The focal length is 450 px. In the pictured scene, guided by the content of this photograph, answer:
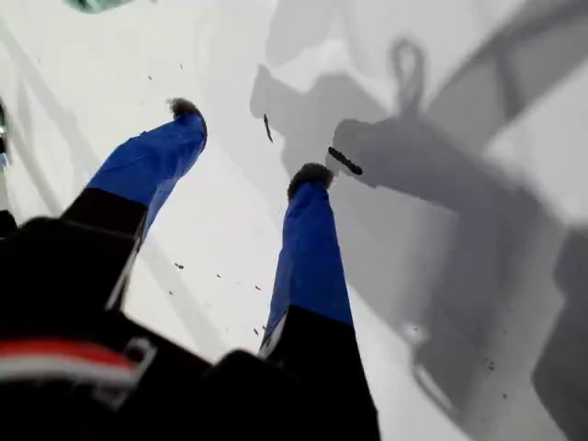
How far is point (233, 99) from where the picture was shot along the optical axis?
0.202 m

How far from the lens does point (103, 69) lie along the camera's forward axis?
0.280 metres

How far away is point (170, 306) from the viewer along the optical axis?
33.9cm

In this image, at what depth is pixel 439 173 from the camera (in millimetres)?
143

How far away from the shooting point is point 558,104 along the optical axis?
0.370 ft

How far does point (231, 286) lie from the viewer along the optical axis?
10.31 inches

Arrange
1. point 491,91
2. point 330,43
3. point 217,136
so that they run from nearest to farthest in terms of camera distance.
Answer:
point 491,91
point 330,43
point 217,136

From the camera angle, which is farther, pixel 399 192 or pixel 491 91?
pixel 399 192

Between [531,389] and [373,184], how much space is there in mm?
85

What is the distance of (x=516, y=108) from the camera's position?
120 millimetres

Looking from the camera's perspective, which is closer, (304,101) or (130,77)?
(304,101)

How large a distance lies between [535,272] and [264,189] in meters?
0.117

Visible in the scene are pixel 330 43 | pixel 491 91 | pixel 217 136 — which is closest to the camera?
pixel 491 91

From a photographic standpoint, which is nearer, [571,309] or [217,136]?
[571,309]

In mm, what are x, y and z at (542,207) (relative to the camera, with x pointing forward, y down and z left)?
(125, -4, -69)

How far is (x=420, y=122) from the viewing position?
0.463 ft

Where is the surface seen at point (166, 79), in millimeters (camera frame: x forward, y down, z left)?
(235, -73, 65)

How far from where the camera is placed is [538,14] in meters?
0.109

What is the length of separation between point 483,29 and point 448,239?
64 mm

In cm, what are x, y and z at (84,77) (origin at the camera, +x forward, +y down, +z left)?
(30.3, -9.6, 13.8)

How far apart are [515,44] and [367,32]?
0.150 feet

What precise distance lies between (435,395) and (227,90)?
0.155m

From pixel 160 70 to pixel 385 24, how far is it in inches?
5.50
